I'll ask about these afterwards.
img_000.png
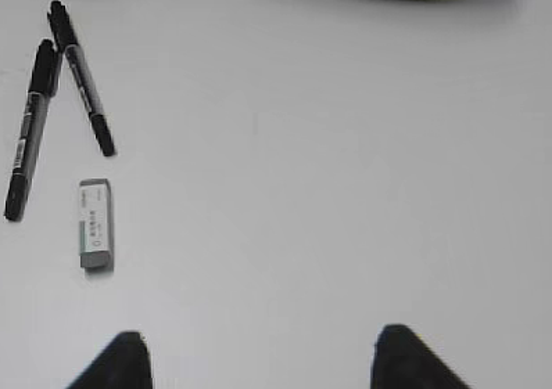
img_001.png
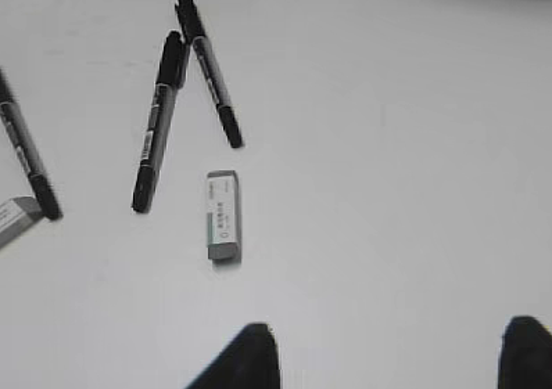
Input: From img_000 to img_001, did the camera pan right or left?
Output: left
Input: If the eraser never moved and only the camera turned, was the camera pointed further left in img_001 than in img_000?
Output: yes
